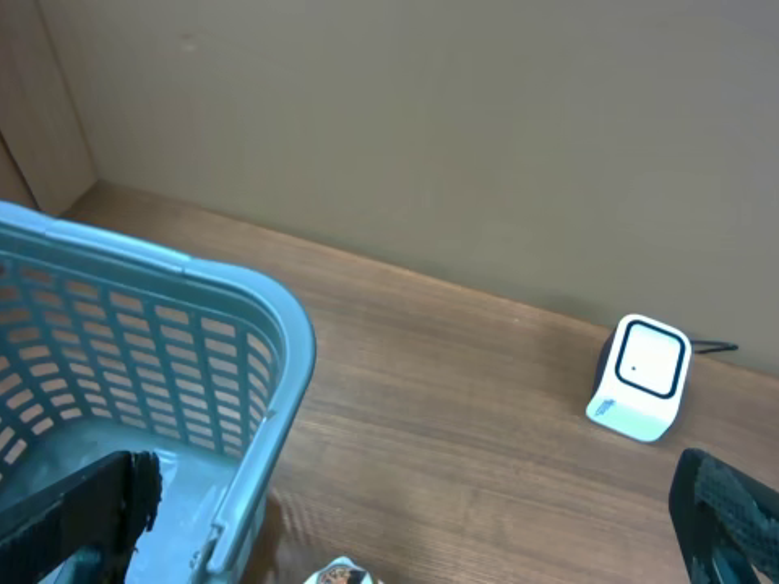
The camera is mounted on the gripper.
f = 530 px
Prompt: lateral offset of the blue basket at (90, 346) from the gripper fingers?
A. 10.4 inches to the left
B. 10.4 inches to the right
Response: A.

Prompt: how far do I still have to push forward to be even with the blue basket
A. 11.7 inches
B. 7.5 inches
Response: A.

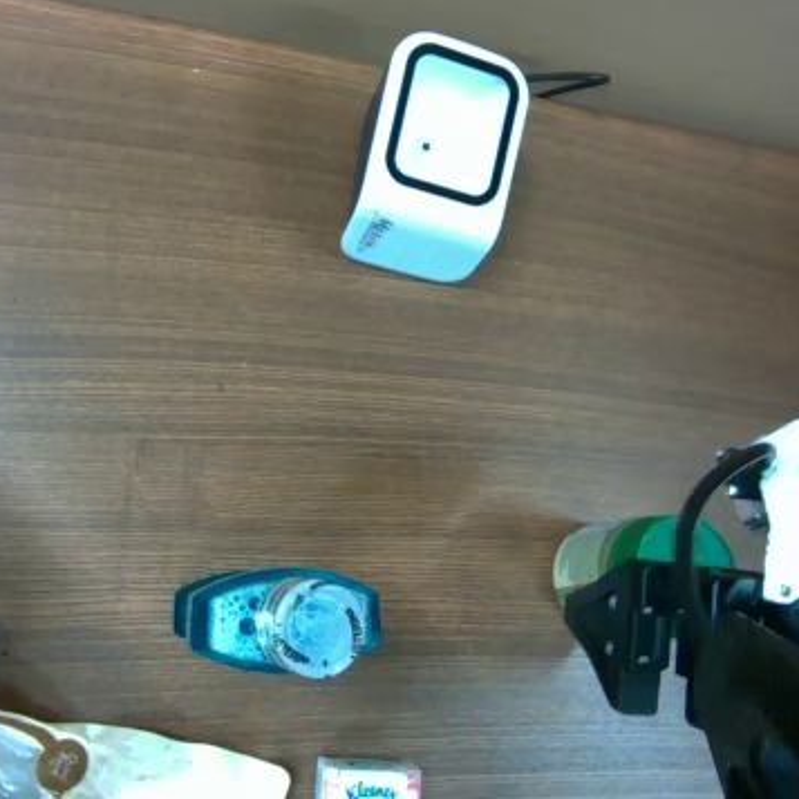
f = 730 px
Prompt: lateral offset of the green-lidded container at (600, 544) from the gripper fingers?
A. 5.9 inches to the left
B. 5.9 inches to the right
Response: B.

Prompt: how far do I still have to push forward to be even with the green-lidded container
A. 5.1 inches
B. 7.2 inches
C. 10.3 inches
Response: C.

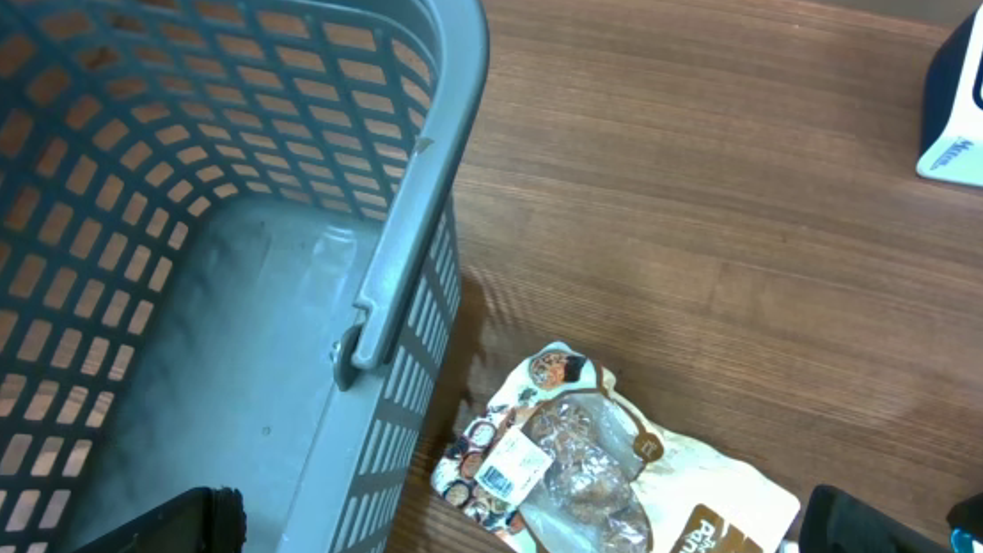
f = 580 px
Prompt: lateral offset of the basket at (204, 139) from the gripper fingers?
A. 8.8 inches to the right
B. 8.8 inches to the left
Response: B.

Prompt: how far do I still have to push forward to be even with the basket
A. 22.5 inches
B. 5.3 inches
C. 13.8 inches
D. 8.5 inches
Response: C.

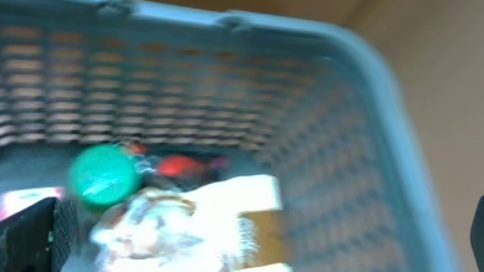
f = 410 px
Prompt: lateral offset of the green-lidded jar from the gripper fingers?
A. 6.9 inches to the left
B. 6.9 inches to the right
Response: A.

Prompt: how far do I still have to push forward to be even with the green-lidded jar
A. 15.1 inches
B. 10.1 inches
Response: B.

